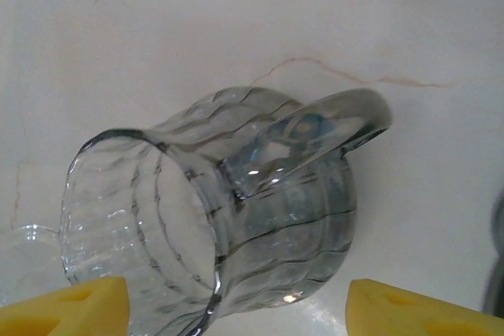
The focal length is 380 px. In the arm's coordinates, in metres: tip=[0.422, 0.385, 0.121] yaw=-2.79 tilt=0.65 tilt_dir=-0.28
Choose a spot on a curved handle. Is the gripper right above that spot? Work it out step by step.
Curved handle: pixel (342, 121)
Spot straight below the gripper: (316, 236)
Error right in the picture: about 0.015 m
Error up in the picture: about 0.044 m
Picture right, in the arm's axes = (cos(yaw), sin(yaw)) = (cos(-2.79), sin(-2.79)) = (-0.939, -0.344)
Picture up, in the arm's axes = (-sin(yaw), cos(yaw)) = (0.344, -0.939)
Move = error right * picture right + error up * picture up = 0.015 * (-0.939, -0.344) + 0.044 * (0.344, -0.939) = (0.001, -0.046) m
Goal = tip + move = (0.422, 0.385) + (0.001, -0.046) = (0.423, 0.339) m
Distance to move = sqrt(0.001^2 + (-0.046)^2) = 0.046 m
Lined up (within 0.02 m)? 0.046 >= 0.02, so no
